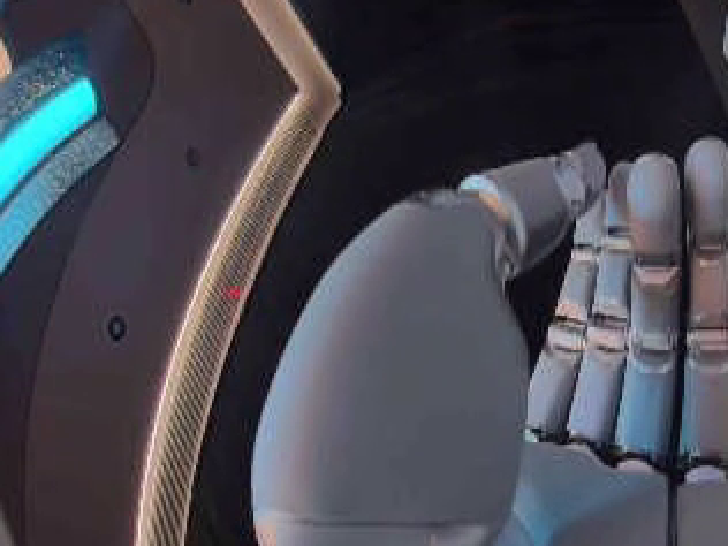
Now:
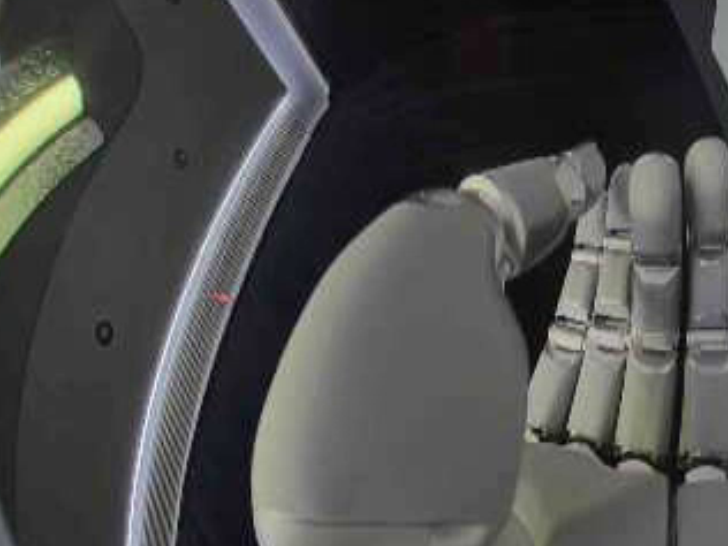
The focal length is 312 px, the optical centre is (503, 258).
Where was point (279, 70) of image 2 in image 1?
[291, 70]
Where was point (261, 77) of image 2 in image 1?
[273, 76]
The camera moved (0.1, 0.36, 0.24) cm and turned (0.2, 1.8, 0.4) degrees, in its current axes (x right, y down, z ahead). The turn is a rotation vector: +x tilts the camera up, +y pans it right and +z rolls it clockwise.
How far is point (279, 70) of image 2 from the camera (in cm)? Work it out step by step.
Same point in image 1: (291, 70)
Lens distortion: too large to triangulate
Depth by eye ≈ 122.7 cm
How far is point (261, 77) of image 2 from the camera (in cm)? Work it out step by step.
Same point in image 1: (273, 76)
Lens distortion: too large to triangulate
Depth by eye ≈ 116.7 cm
